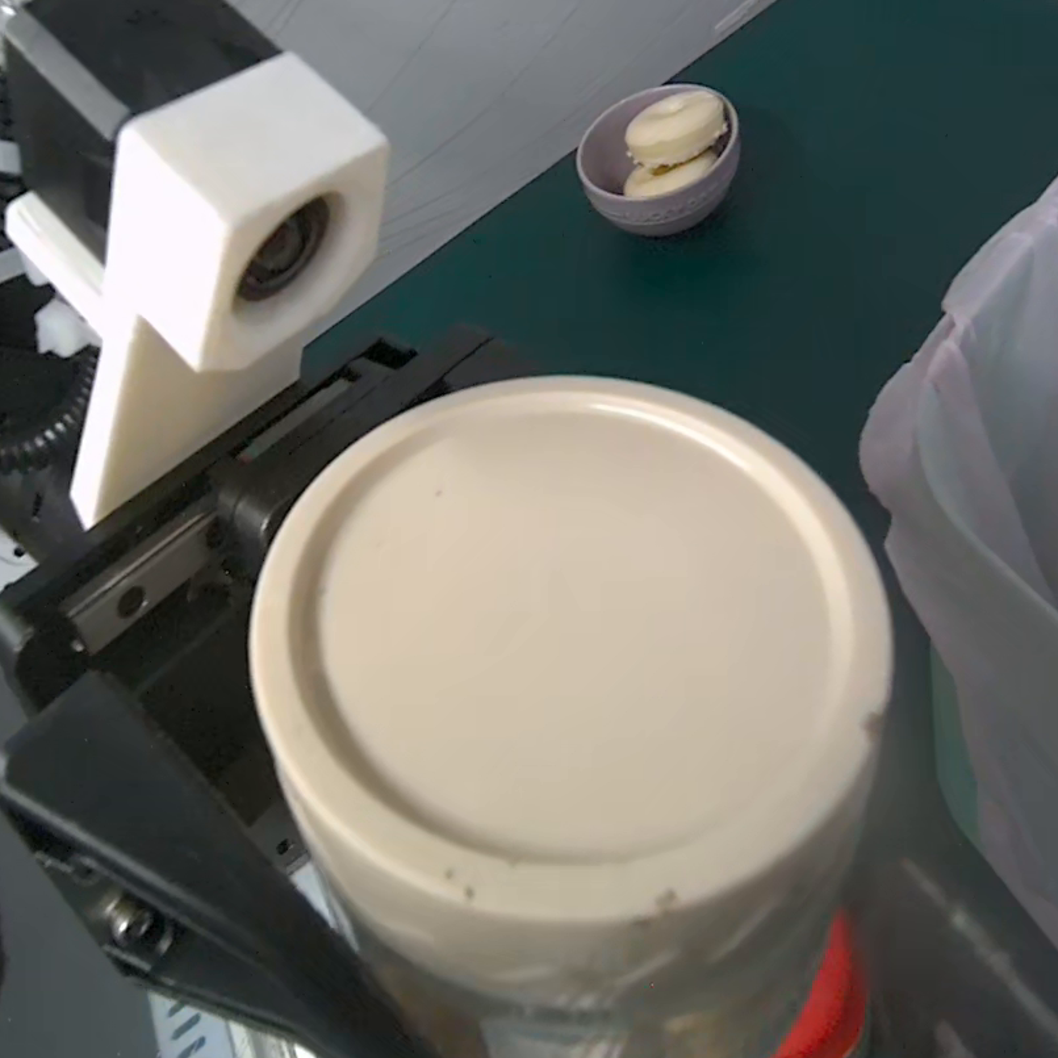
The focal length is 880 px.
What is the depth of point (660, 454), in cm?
11.8
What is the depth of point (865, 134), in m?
0.668
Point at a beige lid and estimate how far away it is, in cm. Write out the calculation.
Location: (571, 622)
Endpoints: (278, 772), (877, 573)
Size in the image = √((877 - 278)² + (772 - 573)²) = 631 px
True size ≈ 7.3 cm
Depth = focal length × true size / size in the image = 880 × 7.3 / 631 = 10.2 cm
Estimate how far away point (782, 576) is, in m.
0.106
